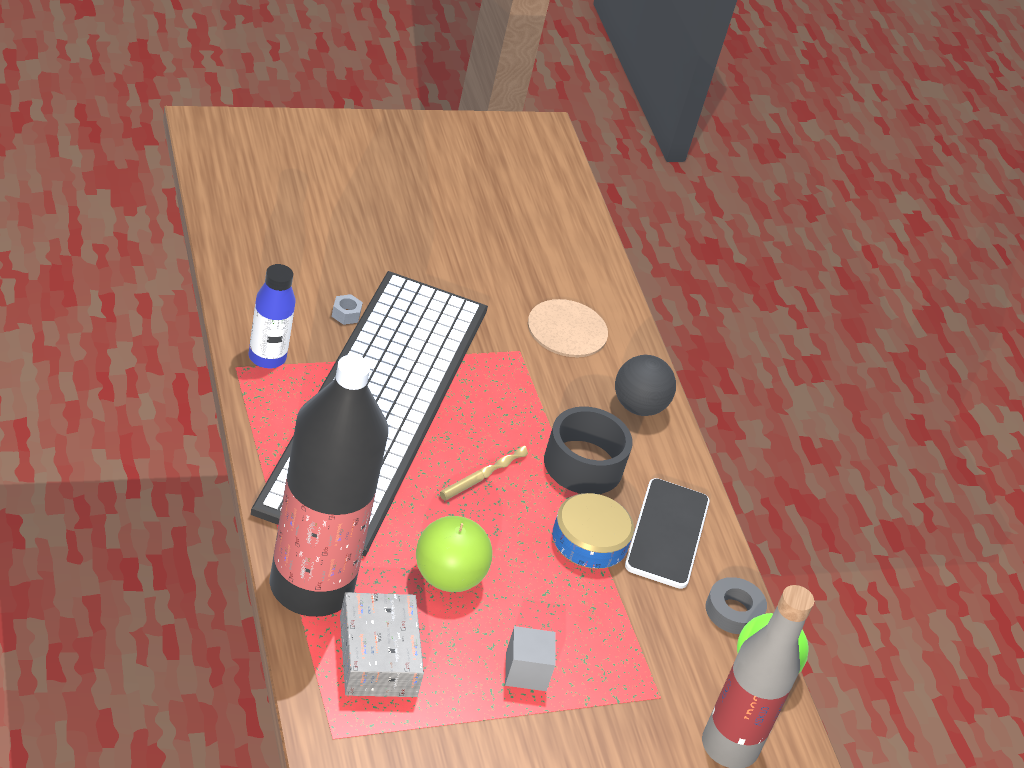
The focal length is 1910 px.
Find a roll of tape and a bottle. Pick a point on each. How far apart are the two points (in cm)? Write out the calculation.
Roll of tape: at (739, 594), depth: about 205.8 cm
Bottle: at (273, 318), depth: about 212.7 cm
Difference in the image plane: about 59.2 cm
Depth difference = 212.7 - 205.8 = 6.9 cm
Distance = sqrt(difference in the image plane^2 + depth difference^2) = sqrt(59.2^2 + 6.9^2) = 59.6 cm
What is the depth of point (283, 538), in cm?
188.5
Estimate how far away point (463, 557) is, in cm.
194.6
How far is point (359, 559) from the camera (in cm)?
191.5
